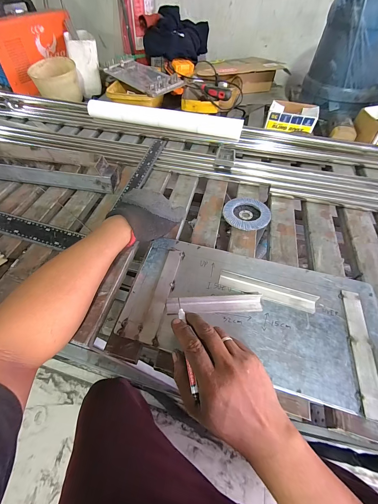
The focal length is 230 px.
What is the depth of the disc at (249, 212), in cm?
49.4
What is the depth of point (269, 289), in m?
0.367
